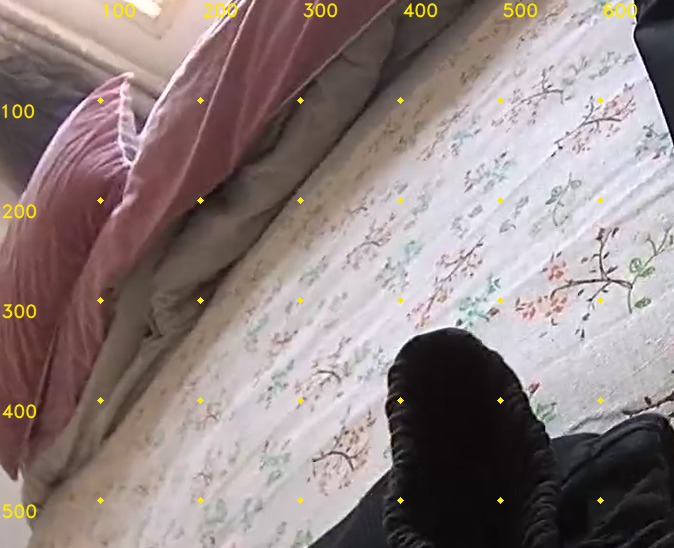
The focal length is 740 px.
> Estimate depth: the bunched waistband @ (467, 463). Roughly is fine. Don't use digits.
One hundred fifty-seven millimetres.
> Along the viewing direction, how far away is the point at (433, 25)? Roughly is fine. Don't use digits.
Seven hundred sixty-five millimetres.
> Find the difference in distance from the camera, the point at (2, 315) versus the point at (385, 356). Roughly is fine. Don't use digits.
Seven hundred seventy millimetres.
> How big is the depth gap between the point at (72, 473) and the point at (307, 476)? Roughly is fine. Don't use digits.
Eight hundred thirty-four millimetres.
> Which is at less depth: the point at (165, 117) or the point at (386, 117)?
The point at (386, 117).
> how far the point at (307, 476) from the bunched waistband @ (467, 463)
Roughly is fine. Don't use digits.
Two hundred fifty-five millimetres.
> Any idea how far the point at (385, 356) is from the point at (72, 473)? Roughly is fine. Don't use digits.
One thousand twelve millimetres.
